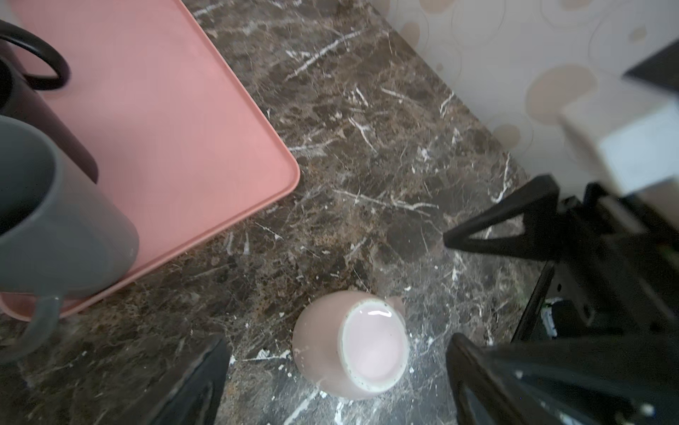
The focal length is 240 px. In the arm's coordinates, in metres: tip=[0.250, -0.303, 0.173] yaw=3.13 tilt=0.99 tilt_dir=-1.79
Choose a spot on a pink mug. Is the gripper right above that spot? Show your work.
Pink mug: pixel (350, 340)
Going straight down, the gripper lands at: (283, 348)
Gap right in the image: about 0.030 m
Gap up in the image: about 0.005 m
Image right, in the arm's axes = (cos(yaw), sin(yaw)) = (cos(3.13), sin(3.13)) = (-1.000, 0.012)
Image up, in the arm's axes = (-sin(yaw), cos(yaw)) = (-0.012, -1.000)
Move = gap right * image right + gap up * image up = 0.030 * (-1.000, 0.012) + 0.005 * (-0.012, -1.000) = (-0.030, -0.005) m
Goal = tip + move = (0.250, -0.303) + (-0.030, -0.005) = (0.220, -0.308) m
Length of the move = sqrt((-0.030)^2 + (-0.005)^2) = 0.030 m
Lined up (within 0.02 m)? 0.030 >= 0.02, so no
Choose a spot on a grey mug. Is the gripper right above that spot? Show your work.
Grey mug: pixel (69, 241)
Going straight down, the gripper lands at: (283, 348)
Gap right in the image: about -0.145 m
Gap up in the image: about 0.054 m
Image right, in the arm's axes = (cos(yaw), sin(yaw)) = (cos(3.13), sin(3.13)) = (-1.000, 0.012)
Image up, in the arm's axes = (-sin(yaw), cos(yaw)) = (-0.012, -1.000)
Move = gap right * image right + gap up * image up = -0.145 * (-1.000, 0.012) + 0.054 * (-0.012, -1.000) = (0.144, -0.056) m
Goal = tip + move = (0.250, -0.303) + (0.144, -0.056) = (0.394, -0.359) m
Length of the move = sqrt(0.144^2 + (-0.056)^2) = 0.155 m
Lined up (within 0.02 m)? 0.155 >= 0.02, so no
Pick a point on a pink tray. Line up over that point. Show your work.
Pink tray: pixel (196, 163)
Going straight down, the gripper lands at: (283, 348)
Gap right in the image: about -0.118 m
Gap up in the image: about 0.178 m
Image right, in the arm's axes = (cos(yaw), sin(yaw)) = (cos(3.13), sin(3.13)) = (-1.000, 0.012)
Image up, in the arm's axes = (-sin(yaw), cos(yaw)) = (-0.012, -1.000)
Move = gap right * image right + gap up * image up = -0.118 * (-1.000, 0.012) + 0.178 * (-0.012, -1.000) = (0.116, -0.179) m
Goal = tip + move = (0.250, -0.303) + (0.116, -0.179) = (0.366, -0.482) m
Length of the move = sqrt(0.116^2 + (-0.179)^2) = 0.213 m
Lined up before moving (within 0.02 m)? 0.213 >= 0.02, so no
